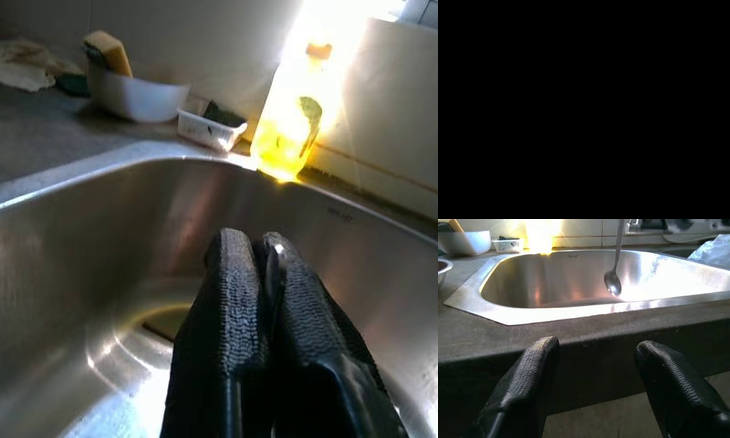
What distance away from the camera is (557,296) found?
0.601m

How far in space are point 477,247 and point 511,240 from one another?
0.087m

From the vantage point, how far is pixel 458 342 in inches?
5.13

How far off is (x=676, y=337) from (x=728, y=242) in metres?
0.380

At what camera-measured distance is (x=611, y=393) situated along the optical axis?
17.3 centimetres

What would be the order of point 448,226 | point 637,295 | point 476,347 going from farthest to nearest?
point 637,295
point 448,226
point 476,347

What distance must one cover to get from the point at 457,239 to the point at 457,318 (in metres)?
0.381

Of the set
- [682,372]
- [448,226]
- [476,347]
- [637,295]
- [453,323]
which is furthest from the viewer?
[637,295]

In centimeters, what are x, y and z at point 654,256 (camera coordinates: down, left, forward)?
(-20.4, -19.9, 51.5)

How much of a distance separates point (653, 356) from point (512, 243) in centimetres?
53.2

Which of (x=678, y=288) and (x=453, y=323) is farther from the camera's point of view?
(x=678, y=288)

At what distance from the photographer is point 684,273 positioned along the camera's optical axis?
1.422 ft

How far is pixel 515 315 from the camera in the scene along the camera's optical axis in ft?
0.549

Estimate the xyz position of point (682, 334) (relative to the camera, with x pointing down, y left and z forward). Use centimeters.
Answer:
(0.5, -8.2, 15.3)

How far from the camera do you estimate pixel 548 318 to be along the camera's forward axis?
6.33 inches

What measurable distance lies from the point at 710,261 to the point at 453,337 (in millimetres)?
480

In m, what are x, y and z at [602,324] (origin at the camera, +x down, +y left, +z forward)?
(-0.004, -0.015, 0.152)

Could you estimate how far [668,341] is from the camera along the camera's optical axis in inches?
5.98

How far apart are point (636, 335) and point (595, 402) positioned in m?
0.079

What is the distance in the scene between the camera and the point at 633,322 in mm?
156

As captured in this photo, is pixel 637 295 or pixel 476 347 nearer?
pixel 476 347

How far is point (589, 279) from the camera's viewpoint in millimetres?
611
